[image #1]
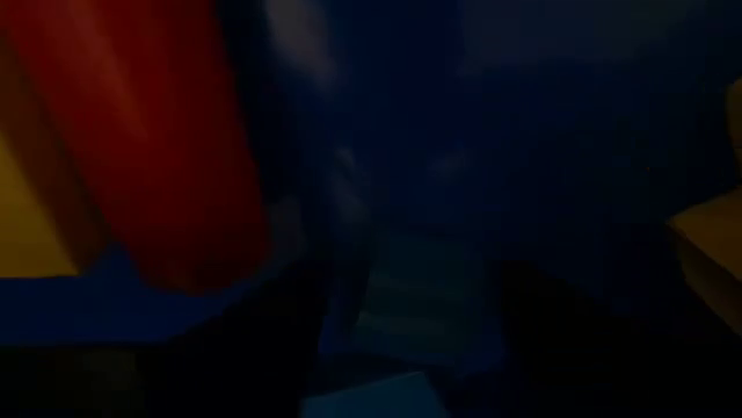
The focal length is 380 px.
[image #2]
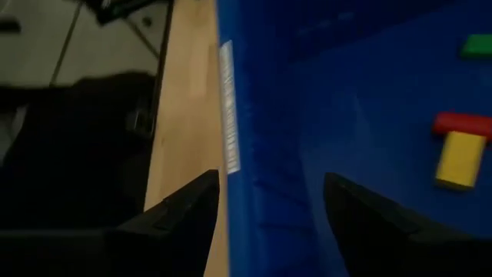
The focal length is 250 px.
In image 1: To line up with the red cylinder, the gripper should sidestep left.
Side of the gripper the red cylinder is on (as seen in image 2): right
